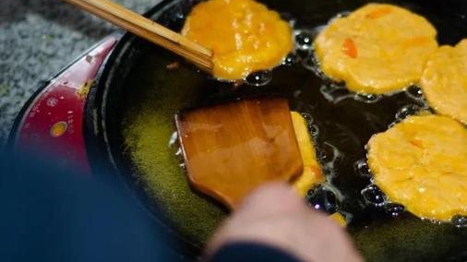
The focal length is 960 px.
What's the extra depth of pixel (16, 89) beyond the wooden chopsticks at (117, 14)? -> 118 mm.
Can you tell how far the wooden spatula is from the camera? -> Somewhere near 627 mm.
what depth is pixel (216, 70) at -> Around 684 mm.
Depth to the golden fried pancake at (439, 166), please. -> Somewhere near 632 mm.
Pixel (245, 260) — depth? -> It's about 436 mm away.
Estimate how far from the lens pixel (330, 186) is. -> About 631 mm from the camera.
